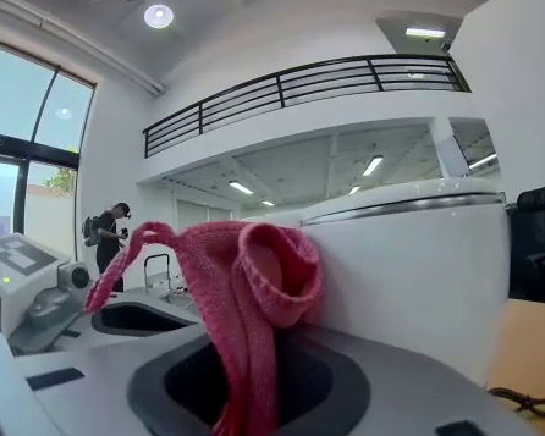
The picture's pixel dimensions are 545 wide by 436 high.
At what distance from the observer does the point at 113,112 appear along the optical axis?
257.3 cm

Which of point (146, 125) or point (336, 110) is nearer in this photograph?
point (336, 110)

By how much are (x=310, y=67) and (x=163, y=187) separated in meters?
3.835

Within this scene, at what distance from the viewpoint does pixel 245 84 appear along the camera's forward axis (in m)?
2.782

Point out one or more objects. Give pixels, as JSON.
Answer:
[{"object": "white round plastic kettle", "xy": [416, 274]}]

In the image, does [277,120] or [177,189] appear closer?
[277,120]

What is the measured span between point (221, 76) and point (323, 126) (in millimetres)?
2296

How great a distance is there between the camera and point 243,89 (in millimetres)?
2820

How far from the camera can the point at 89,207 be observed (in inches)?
87.49

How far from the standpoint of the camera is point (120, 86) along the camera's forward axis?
2.638 m

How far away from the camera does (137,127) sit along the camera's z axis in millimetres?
3152

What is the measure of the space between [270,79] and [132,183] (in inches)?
127.13

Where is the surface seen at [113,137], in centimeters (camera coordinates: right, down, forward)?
(-298.2, -157.7, 262.1)

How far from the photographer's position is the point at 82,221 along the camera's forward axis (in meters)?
2.075

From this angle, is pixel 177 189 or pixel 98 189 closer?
pixel 98 189

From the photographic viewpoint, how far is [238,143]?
8.766ft

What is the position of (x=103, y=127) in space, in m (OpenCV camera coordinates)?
(-3.069, -1.720, 2.413)

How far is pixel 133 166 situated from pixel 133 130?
0.821m
